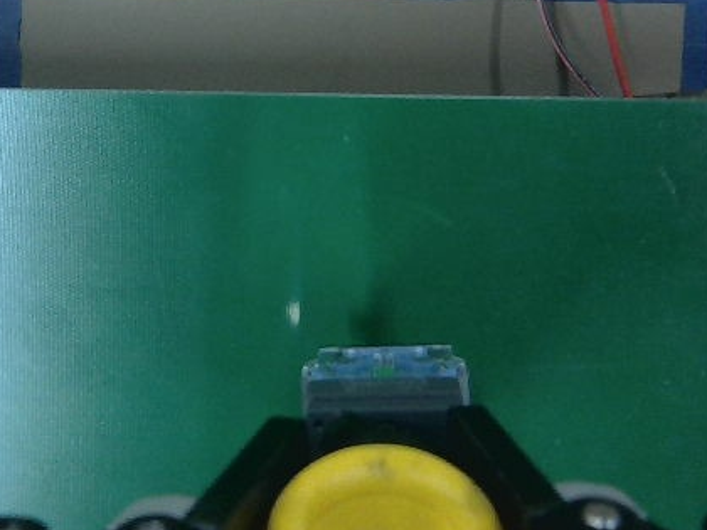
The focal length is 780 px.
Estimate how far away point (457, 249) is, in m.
0.20
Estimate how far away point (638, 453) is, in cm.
20.1
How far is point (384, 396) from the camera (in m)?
0.16
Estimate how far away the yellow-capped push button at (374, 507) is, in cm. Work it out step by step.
Actual span: about 3.6 cm
Edge pixels: (275, 507), (492, 507)
Span in pixels = 492 - 275 = 217 px
Depth = focal length * actual span / span in pixels = 780 * 3.6 / 217 = 12.9 cm
